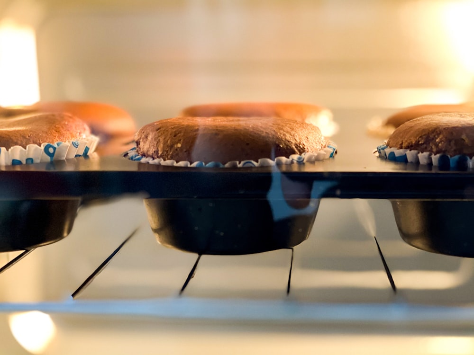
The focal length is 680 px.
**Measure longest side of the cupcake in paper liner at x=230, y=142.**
2.9 in

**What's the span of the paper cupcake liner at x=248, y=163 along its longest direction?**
3.0 in

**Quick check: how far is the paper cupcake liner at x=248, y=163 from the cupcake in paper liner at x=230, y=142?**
0.4 in

